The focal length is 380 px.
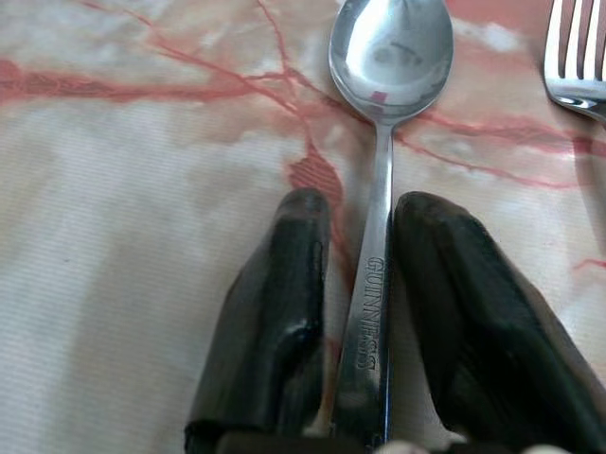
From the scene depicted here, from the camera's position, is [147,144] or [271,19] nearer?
[147,144]

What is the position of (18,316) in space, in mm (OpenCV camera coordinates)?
(-67, 22, 91)

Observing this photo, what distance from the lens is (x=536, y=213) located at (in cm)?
10.0

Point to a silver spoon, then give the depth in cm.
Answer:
[387,57], 13.5 cm

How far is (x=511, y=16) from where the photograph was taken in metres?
0.137

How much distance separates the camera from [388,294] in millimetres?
93

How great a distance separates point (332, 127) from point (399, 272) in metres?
0.048

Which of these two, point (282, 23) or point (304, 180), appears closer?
point (304, 180)

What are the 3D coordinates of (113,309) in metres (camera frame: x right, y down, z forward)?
(-0.045, 0.021, 0.092)

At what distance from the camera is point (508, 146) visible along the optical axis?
112mm

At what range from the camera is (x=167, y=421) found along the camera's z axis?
79 millimetres

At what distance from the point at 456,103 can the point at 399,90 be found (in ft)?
0.069

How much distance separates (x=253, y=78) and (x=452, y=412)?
0.110 metres

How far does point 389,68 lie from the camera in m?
0.135

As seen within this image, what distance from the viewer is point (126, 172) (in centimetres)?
10.9

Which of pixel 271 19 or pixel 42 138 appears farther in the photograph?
pixel 271 19

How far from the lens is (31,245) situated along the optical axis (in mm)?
99
